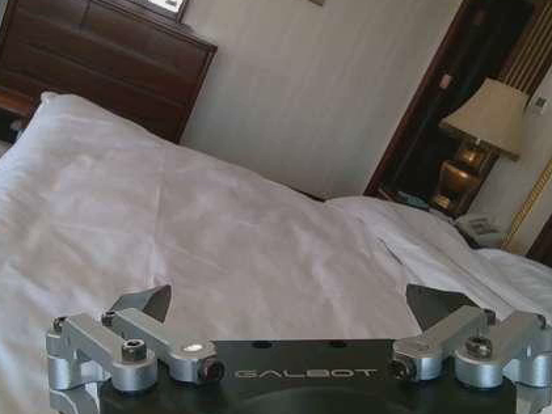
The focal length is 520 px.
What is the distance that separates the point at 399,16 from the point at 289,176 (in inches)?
54.34

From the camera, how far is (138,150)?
139.6 cm

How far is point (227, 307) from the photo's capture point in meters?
0.880

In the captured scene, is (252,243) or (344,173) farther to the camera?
(344,173)

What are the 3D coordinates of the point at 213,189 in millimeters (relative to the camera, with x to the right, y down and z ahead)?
(-167, -48, 1373)

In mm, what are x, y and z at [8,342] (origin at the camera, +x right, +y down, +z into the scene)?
(-310, 157, 597)

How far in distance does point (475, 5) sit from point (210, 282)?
11.028 ft

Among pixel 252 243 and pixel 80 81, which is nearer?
pixel 252 243

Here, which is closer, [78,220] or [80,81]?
[78,220]

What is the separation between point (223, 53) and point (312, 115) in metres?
0.785

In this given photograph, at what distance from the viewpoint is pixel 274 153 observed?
12.419 feet

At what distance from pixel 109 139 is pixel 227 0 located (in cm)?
226.0

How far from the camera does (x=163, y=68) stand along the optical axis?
2958mm

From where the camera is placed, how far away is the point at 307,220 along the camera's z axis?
152.2 centimetres

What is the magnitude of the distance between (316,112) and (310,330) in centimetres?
295.2

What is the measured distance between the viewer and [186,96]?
305.1cm

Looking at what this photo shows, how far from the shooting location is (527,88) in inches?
108.67

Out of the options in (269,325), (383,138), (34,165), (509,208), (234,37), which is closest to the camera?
(269,325)

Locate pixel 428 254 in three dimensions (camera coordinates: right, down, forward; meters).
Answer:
(0.440, 0.137, 1.521)

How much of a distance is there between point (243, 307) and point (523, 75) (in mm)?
2541

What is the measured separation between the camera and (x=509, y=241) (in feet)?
8.441

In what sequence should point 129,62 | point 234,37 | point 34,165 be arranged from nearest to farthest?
1. point 34,165
2. point 129,62
3. point 234,37

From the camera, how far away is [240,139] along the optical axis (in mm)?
3689
